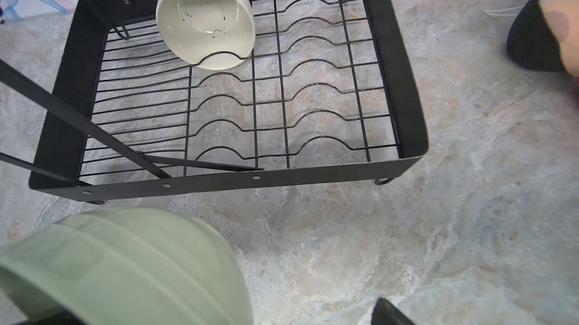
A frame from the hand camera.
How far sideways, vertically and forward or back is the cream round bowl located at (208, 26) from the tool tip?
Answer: Left: 9 centimeters, up: 14 centimeters, forward: 29 centimeters
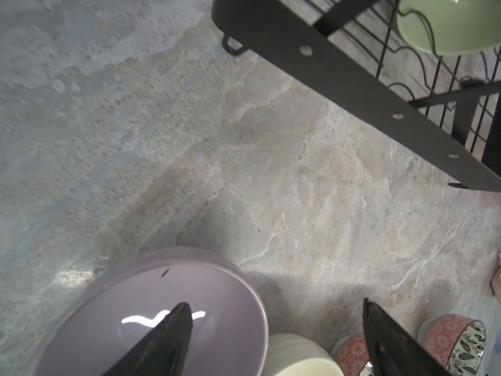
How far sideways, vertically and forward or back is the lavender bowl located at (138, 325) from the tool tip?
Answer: Left: 11 centimeters, down: 7 centimeters, forward: 4 centimeters
